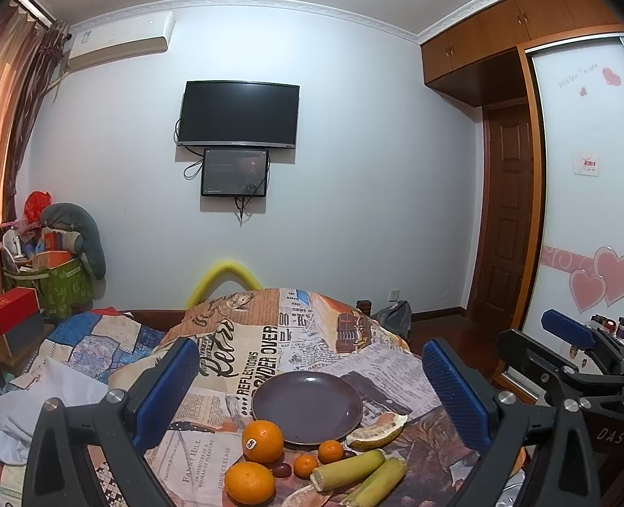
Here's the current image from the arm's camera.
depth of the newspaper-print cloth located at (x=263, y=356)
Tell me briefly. About 0.63 meters from the camera.
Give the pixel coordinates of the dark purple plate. (x=306, y=407)
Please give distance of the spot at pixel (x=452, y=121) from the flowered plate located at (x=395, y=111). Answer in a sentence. The camera can't see the flowered plate from here.
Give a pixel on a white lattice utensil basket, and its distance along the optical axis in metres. I don't see a white lattice utensil basket.
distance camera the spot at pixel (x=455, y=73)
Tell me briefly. 1.45 meters, roughly.
